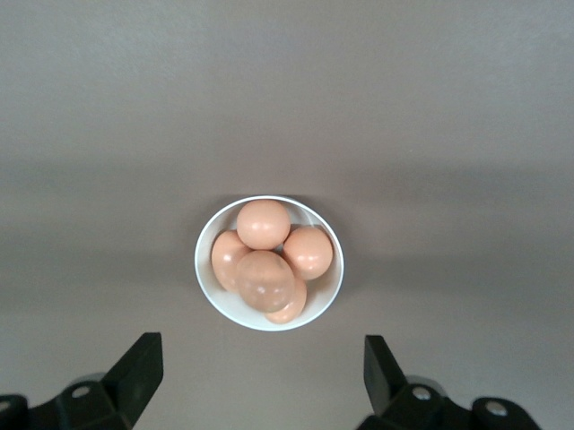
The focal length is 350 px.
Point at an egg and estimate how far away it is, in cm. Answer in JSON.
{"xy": [264, 224], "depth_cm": 26.1}
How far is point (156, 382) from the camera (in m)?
0.144
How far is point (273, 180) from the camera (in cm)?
30.0
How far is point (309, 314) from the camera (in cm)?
29.3
